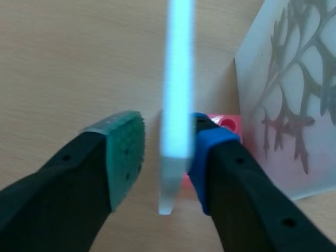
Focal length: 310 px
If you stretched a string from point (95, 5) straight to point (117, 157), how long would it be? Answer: Close to 5.0 inches.
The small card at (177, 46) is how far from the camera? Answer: Around 2.9 inches.
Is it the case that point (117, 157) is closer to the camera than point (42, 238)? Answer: No
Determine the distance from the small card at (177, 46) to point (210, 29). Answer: Just about 5.0 inches.
